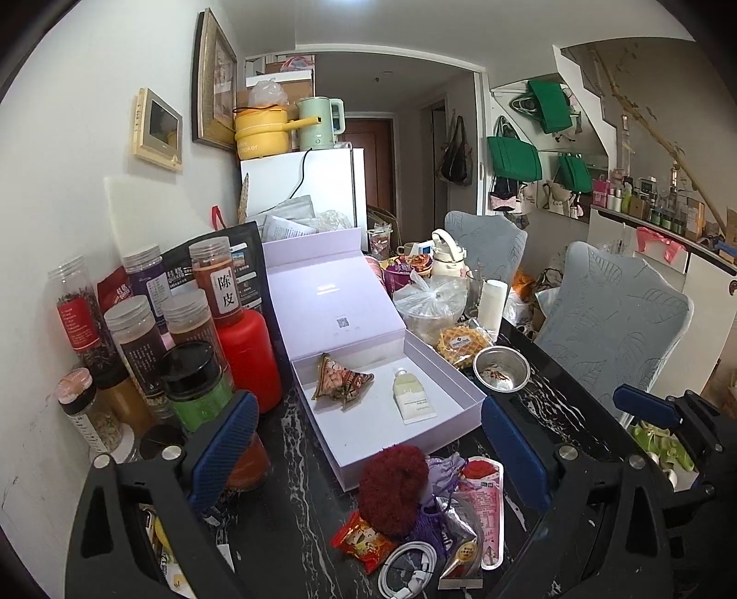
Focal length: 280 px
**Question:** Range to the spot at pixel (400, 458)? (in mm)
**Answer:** 259 mm

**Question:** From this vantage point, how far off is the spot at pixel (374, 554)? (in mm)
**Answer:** 202 mm

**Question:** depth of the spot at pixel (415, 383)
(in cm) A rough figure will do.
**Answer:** 44 cm

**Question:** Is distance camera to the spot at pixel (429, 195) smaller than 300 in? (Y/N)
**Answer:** Y

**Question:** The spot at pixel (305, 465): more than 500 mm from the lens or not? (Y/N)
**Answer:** N

